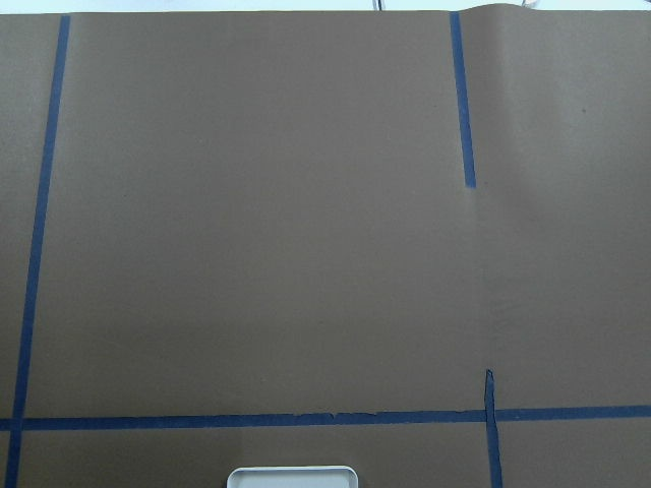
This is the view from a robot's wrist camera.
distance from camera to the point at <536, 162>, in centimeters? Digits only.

45.5

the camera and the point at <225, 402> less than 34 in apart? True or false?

true

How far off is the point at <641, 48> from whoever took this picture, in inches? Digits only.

19.1

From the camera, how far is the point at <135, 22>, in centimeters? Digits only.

48.2

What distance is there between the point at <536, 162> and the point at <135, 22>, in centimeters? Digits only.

42.4

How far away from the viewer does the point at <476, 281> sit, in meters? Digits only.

0.428

